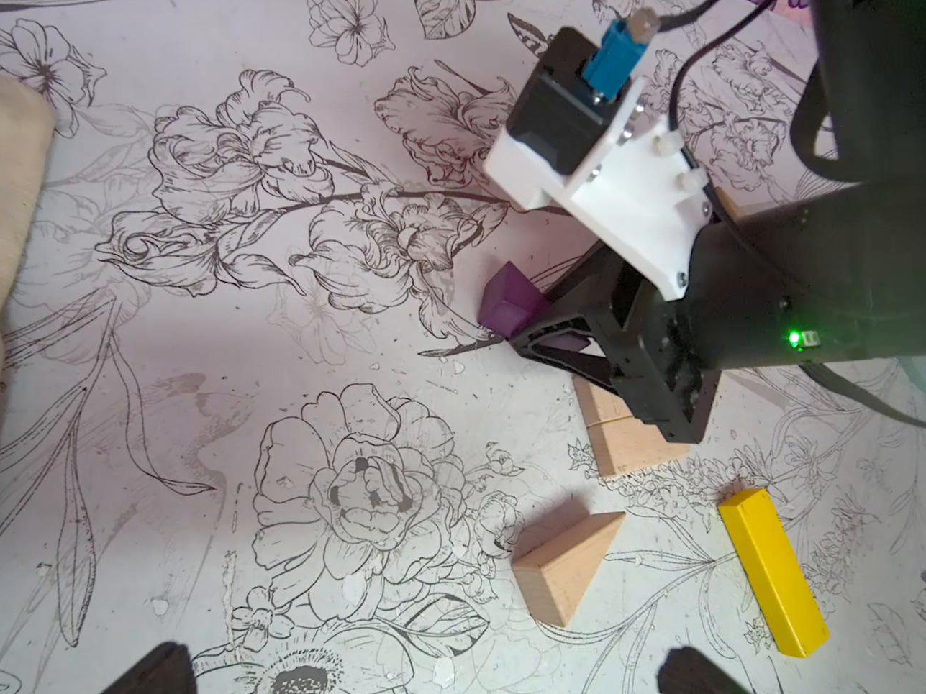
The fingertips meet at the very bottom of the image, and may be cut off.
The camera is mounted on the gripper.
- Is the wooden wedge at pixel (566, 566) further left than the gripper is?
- no
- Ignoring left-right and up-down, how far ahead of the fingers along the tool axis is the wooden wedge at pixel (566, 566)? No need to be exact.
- 11 centimetres
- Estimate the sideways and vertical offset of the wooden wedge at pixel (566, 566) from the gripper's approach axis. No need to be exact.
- 7 centimetres right; 8 centimetres down
